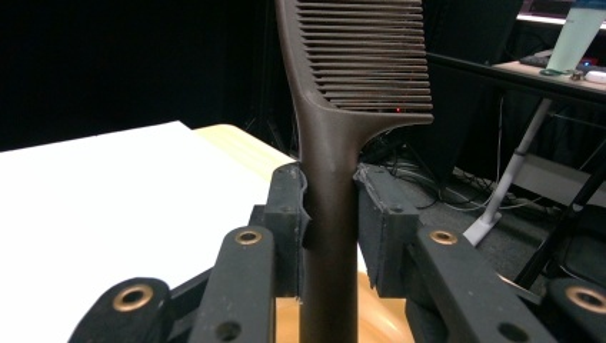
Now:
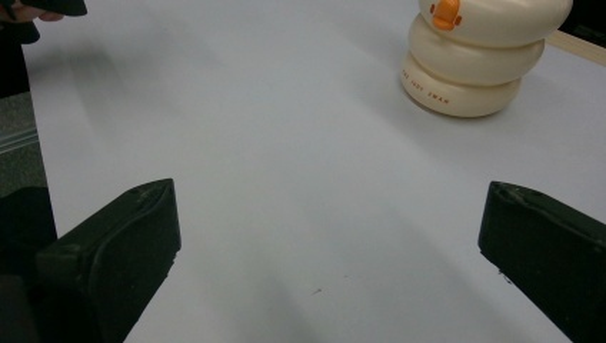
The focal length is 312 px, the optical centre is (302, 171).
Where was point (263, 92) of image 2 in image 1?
out of view
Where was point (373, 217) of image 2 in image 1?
out of view
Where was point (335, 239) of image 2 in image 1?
out of view
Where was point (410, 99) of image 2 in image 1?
out of view
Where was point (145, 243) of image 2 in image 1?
on the gripper
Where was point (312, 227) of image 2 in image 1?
out of view
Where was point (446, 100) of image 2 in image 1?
out of view
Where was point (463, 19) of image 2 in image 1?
out of view
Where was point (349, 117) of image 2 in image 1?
out of view
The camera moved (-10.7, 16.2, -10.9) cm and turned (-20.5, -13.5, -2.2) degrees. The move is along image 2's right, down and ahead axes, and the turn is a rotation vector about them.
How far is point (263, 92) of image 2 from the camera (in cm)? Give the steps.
Same point in image 1: out of view, so can't triangulate
Depth ≈ 29.8 cm
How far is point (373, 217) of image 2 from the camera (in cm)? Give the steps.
Same point in image 1: out of view, so can't triangulate
Depth ≈ 20.8 cm
